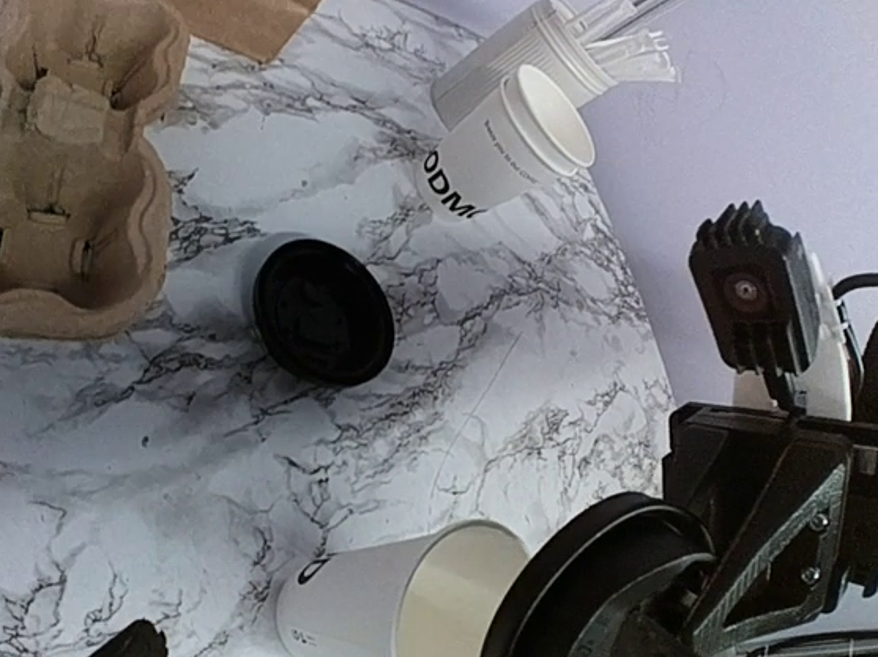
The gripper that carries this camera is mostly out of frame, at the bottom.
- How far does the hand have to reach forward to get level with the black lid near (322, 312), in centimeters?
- Roughly 23.9 centimeters ahead of the tips.
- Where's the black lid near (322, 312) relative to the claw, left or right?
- From what I can see, left.
